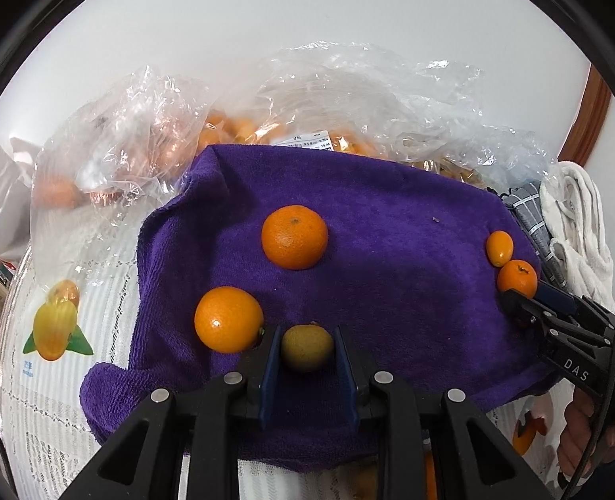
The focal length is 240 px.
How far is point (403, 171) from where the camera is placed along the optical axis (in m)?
0.21

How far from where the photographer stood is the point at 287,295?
143 millimetres

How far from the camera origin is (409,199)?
224 mm

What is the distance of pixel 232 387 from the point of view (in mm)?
67

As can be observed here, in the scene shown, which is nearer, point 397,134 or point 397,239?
point 397,239

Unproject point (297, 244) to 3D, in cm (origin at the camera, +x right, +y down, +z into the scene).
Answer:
(-0.5, -0.3, 13.9)

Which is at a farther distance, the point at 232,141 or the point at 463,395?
the point at 232,141

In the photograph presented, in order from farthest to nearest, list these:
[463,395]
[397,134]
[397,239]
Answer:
[397,134] > [397,239] > [463,395]

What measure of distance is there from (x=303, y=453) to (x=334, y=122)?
253 millimetres

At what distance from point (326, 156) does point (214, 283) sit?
13.7 cm

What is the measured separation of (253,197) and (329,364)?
5.45 inches

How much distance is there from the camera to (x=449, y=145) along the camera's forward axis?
0.23m

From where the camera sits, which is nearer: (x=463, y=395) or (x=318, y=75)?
(x=463, y=395)

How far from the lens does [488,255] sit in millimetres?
197

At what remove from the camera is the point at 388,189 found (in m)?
0.22

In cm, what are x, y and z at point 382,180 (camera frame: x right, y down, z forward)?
(6.9, -6.6, 21.4)

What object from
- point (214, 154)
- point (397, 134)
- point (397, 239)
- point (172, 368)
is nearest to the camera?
point (172, 368)

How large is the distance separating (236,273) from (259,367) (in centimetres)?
7.8

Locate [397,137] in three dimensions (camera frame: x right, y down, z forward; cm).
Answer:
(9.2, -11.7, 22.1)

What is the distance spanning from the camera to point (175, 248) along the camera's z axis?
11.9cm

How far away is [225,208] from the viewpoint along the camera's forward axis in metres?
0.17

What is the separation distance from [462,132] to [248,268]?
27.6 centimetres

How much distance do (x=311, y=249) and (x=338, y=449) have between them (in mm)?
105
